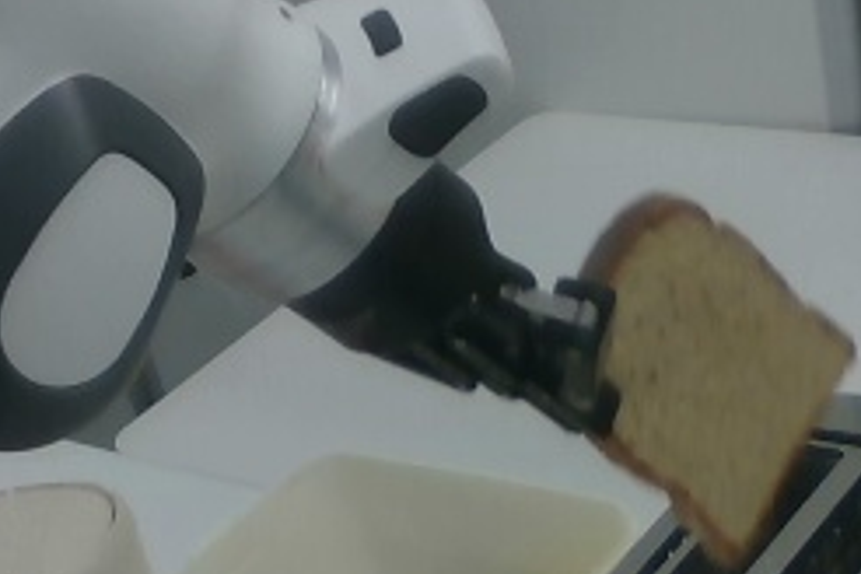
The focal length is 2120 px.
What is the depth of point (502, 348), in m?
0.791
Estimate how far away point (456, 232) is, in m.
0.739
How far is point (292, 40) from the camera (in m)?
0.672
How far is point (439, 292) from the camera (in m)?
0.740
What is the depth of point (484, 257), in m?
0.751
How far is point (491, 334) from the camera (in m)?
0.782
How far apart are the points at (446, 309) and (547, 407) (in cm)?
11.7
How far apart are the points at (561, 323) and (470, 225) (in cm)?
5.1
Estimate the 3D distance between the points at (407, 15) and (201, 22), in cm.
8.7
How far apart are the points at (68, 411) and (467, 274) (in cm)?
17.3
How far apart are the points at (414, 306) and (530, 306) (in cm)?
4.8
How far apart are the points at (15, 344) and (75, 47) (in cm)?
8.7
